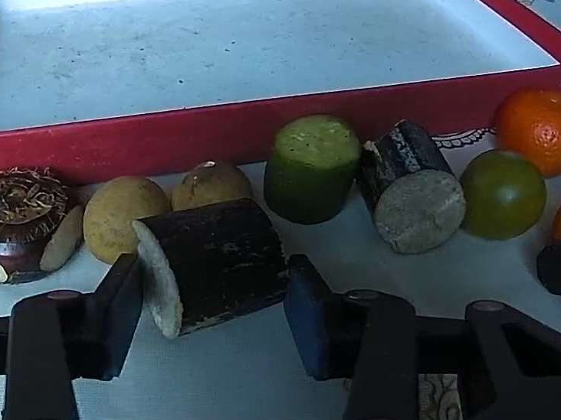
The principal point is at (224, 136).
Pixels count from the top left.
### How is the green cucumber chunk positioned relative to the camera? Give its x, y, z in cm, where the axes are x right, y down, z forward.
(3.4, 1.3, 19.1)

